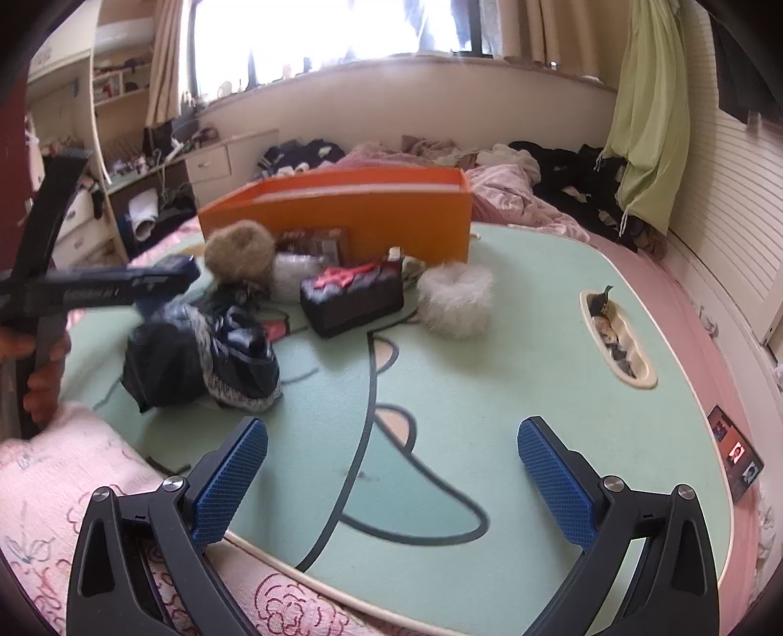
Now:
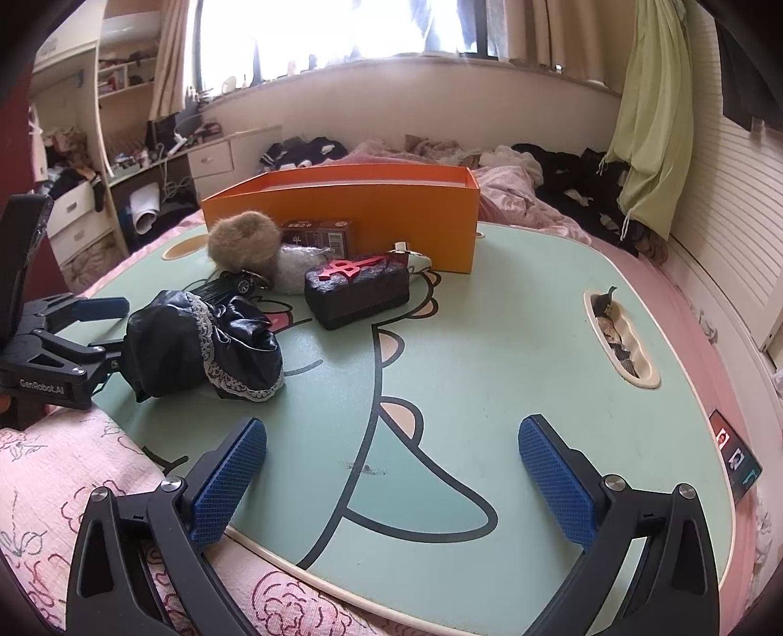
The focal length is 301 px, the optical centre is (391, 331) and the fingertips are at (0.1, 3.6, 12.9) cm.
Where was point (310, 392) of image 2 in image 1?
[307, 400]
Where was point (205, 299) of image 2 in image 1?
[204, 310]
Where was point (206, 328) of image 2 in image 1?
[204, 341]
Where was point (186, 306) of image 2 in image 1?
[184, 319]
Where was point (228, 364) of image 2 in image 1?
[227, 375]
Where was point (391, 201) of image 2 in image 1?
[383, 212]
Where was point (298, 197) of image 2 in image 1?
[292, 207]
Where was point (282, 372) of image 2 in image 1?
[279, 381]
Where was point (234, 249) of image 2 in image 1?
[229, 260]
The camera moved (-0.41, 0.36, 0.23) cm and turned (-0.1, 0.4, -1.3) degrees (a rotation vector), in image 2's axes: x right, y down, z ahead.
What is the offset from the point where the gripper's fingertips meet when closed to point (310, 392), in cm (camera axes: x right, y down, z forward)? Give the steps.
Match in image 1: (307, 400)
Lens distortion: small
Without the rotation = (307, 400) rotated by (0.1, -0.4, 1.3) degrees = (303, 398)
Parallax in x = 303 − 310 = -7 px, too small to triangulate
Depth by eye ≈ 13.4 cm
Right of the camera = (x − centre x) × depth / focal length = (310 − 391) × 13.4 / 301 = -3.6 cm
Down from the camera = (y − centre y) × depth / focal length = (392 − 331) × 13.4 / 301 = 2.7 cm
Offset = (right, down, depth) − fingertips = (-3.6, 2.7, 13.4) − (0.1, 3.6, 12.9) = (-3.7, -0.9, 0.5) cm
Would the fingertips close on that exact spot? maybe
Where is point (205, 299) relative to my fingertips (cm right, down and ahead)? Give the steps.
Match in image 1: (204, 310)
Lens distortion: too large to triangulate
Depth by eye ≈ 16.1 cm
Right of the camera ≈ -11.6 cm
Down from the camera ≈ -2.0 cm
Offset = (right, down, depth) − fingertips = (-11.6, -2.0, 16.1) − (0.1, 3.6, 12.9) = (-11.7, -5.6, 3.2) cm
Would the fingertips close on that exact spot? no
